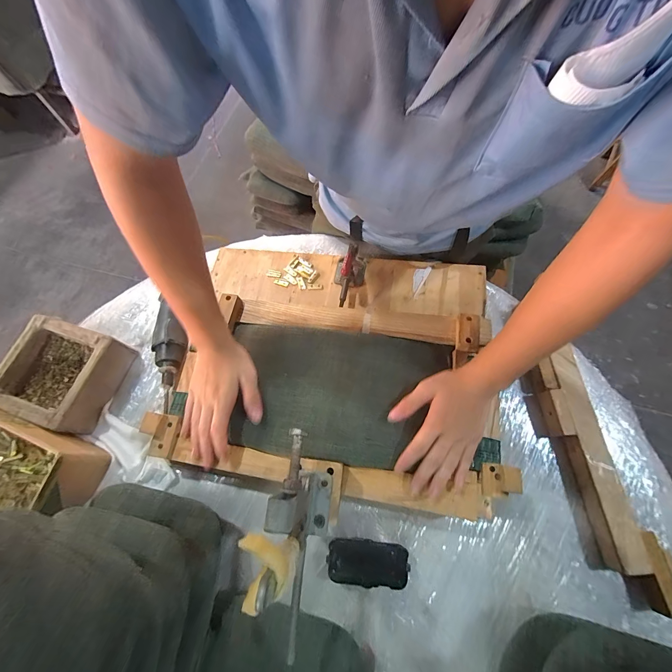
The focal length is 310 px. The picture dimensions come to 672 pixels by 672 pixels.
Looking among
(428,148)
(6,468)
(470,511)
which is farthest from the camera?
(6,468)

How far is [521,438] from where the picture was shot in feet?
1.641

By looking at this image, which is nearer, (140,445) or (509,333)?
(509,333)

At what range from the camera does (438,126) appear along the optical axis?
0.769 feet

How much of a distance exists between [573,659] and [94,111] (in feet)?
2.198

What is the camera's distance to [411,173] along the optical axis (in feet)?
0.976

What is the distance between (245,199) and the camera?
4.797 ft

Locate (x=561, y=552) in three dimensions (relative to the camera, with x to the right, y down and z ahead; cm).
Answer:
(31.5, 30.3, 44.0)

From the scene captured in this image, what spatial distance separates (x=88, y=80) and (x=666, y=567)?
2.559 feet

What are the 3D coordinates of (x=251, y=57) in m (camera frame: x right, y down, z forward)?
(-0.059, -0.196, 0.221)

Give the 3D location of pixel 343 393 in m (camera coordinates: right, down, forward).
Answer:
(0.011, 0.085, 0.469)

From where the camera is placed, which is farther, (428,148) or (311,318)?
(311,318)

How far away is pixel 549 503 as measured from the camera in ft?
1.511

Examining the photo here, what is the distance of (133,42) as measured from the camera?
199mm

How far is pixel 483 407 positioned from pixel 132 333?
63.8 cm

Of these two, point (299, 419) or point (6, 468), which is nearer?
point (299, 419)

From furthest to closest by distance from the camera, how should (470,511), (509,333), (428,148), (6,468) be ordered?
1. (6,468)
2. (470,511)
3. (509,333)
4. (428,148)

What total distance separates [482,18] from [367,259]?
45.9 cm

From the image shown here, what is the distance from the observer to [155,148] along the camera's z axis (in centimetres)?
27.0

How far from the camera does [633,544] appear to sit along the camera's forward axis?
15.89 inches

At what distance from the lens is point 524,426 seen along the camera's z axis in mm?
506

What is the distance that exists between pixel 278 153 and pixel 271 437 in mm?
840

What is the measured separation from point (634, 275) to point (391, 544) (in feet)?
1.410
